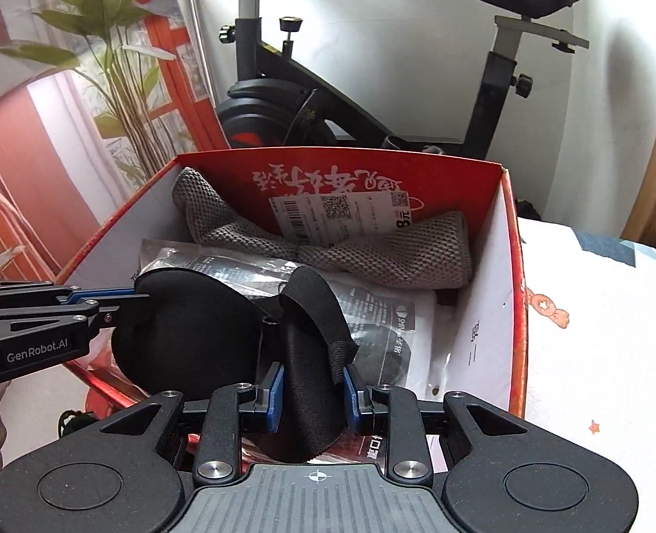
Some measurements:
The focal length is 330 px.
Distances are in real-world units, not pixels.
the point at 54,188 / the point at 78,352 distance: 0.47 m
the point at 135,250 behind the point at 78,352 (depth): 0.15 m
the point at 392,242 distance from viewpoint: 0.26 m
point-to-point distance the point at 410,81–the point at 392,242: 0.84 m
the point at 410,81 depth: 0.87 m
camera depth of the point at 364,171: 0.25 m
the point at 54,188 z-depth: 0.40 m
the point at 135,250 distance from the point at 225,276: 0.10 m
